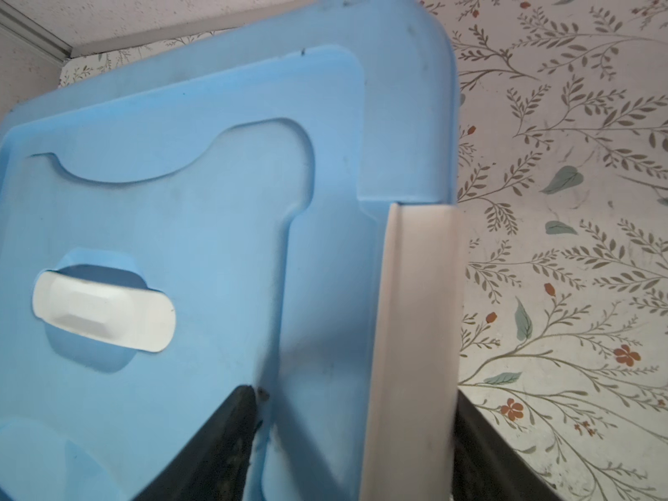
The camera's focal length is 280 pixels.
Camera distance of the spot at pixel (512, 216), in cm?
23.9 cm

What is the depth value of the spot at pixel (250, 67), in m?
0.108 m

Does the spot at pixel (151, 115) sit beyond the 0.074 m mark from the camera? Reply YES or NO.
YES

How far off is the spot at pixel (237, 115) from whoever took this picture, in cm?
11.4 cm

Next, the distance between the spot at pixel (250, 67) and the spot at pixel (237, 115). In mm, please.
17 mm

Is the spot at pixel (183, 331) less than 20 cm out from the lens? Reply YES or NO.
YES

